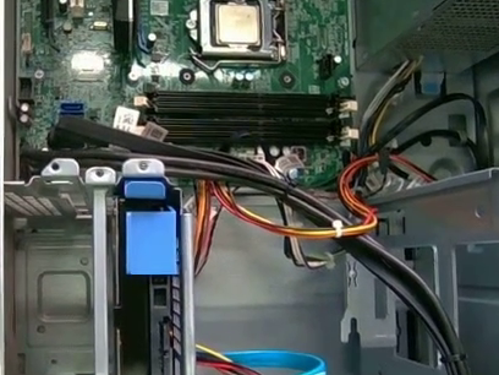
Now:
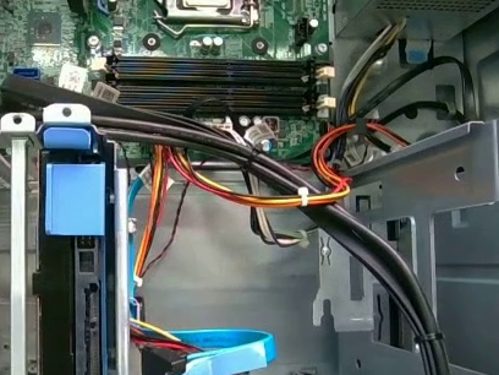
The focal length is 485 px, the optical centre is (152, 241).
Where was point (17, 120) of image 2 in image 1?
[100, 174]
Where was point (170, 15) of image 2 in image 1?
[204, 51]
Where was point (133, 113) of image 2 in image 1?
[181, 151]
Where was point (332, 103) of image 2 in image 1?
[355, 135]
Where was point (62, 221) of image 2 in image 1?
[141, 262]
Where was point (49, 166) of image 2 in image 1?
[128, 214]
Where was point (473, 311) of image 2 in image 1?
[488, 329]
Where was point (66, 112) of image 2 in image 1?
[143, 165]
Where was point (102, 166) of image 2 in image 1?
[173, 213]
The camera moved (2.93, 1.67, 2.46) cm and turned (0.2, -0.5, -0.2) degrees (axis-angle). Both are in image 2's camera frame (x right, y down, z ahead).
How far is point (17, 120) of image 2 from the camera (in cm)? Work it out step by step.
Same point in image 1: (100, 174)
Lens distortion: small
With the camera's turn undone = (100, 174) rotated by (-0.2, 0.5, 0.2) degrees = (105, 176)
Shift in x = 105 − 17 = 88 px
Pixels from centre = 105 − 152 = -47 px
Depth = (focal length × move right − pixels from centre × move ahead) / shift = (485 × 2.93 − (-47) × 2.46) / 88 = (1421.05 − (-115.62)) / 88 = 1536.67 / 88 = 17.5 cm
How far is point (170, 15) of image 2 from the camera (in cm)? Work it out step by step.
Same point in image 1: (204, 51)
Lens distortion: small
With the camera's turn undone = (204, 51) rotated by (-0.2, 0.5, 0.2) degrees = (209, 53)
Shift in x = 209 − 170 = 39 px
Pixels from centre = 209 − 152 = 57 px
Depth = (focal length × move right − pixels from centre × move ahead) / shift = (485 × 2.93 − 57 × 2.46) / 39 = (1421.05 − 140.22) / 39 = 1280.83 / 39 = 32.8 cm
